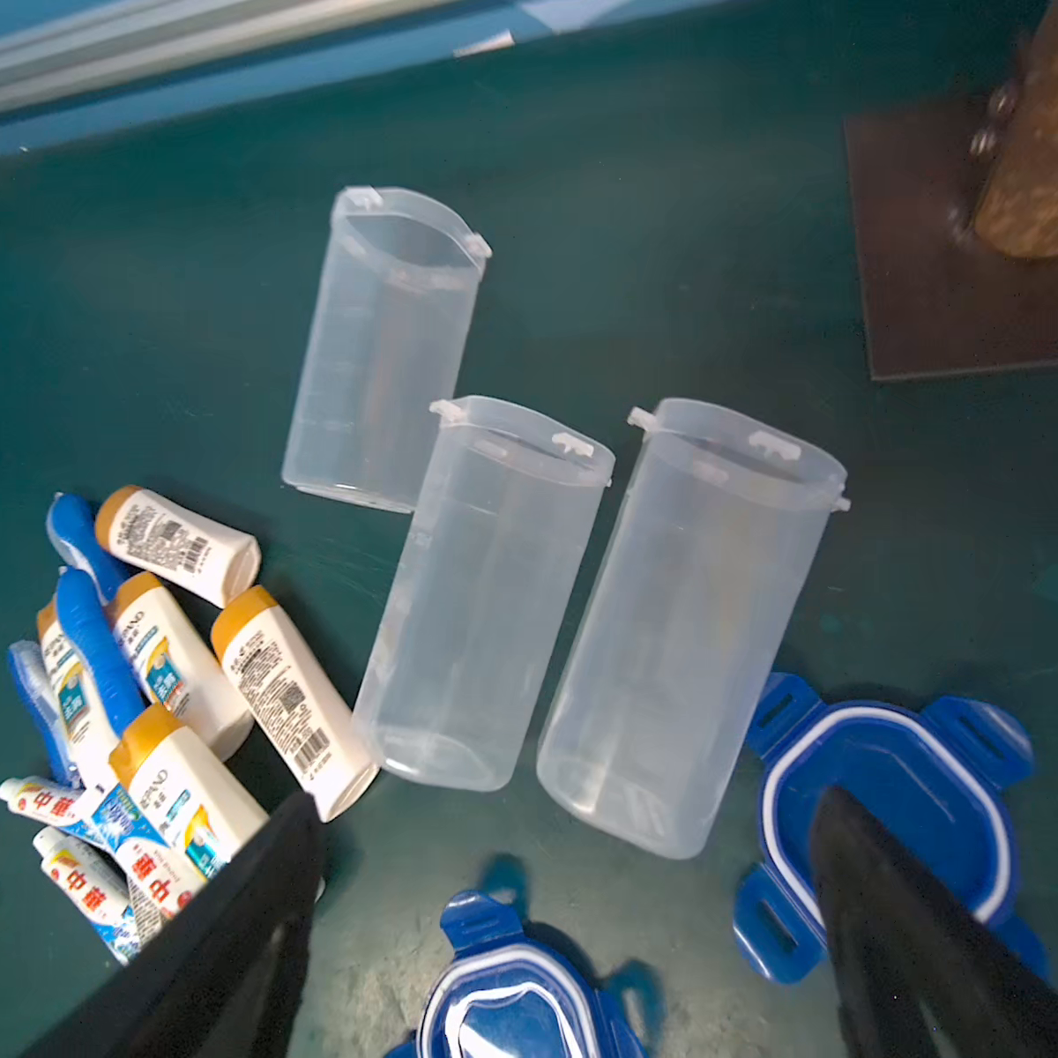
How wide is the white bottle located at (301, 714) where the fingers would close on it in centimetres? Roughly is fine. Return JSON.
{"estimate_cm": 4}

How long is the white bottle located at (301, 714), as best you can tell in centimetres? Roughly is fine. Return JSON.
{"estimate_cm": 12}

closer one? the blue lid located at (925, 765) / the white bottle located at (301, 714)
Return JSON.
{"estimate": "blue lid"}

